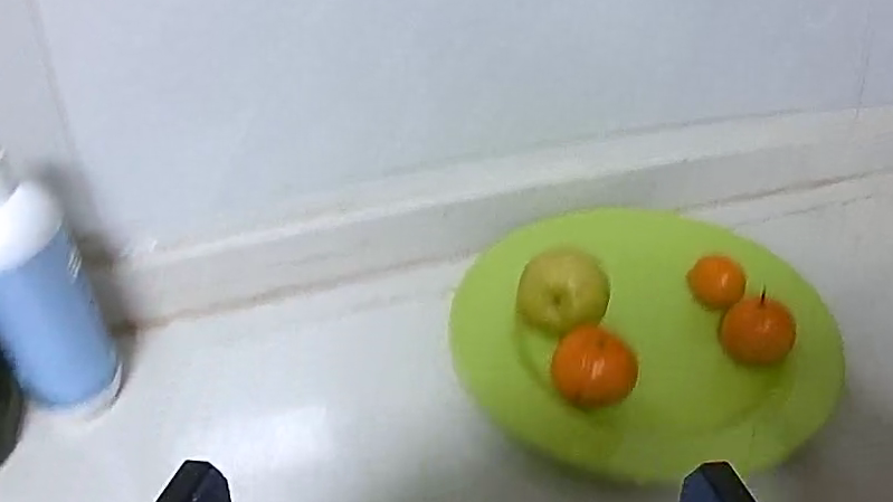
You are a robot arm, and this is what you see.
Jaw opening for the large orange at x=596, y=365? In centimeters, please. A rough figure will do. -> 4 centimeters
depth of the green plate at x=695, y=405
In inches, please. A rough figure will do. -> 13 inches
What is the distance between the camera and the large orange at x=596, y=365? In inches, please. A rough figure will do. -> 13 inches
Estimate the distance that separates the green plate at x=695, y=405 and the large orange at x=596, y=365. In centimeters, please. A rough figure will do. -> 6 centimeters
